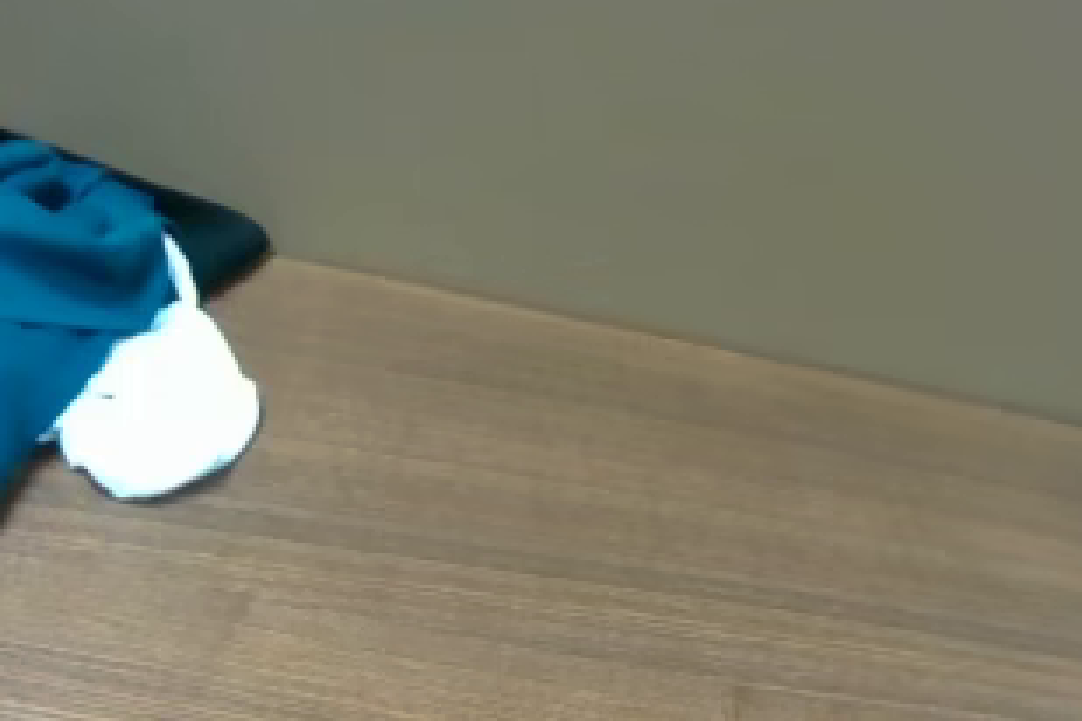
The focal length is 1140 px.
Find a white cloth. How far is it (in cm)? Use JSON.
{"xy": [162, 418], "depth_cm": 42.4}
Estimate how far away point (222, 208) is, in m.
0.59
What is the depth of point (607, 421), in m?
0.53
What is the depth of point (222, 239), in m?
0.57
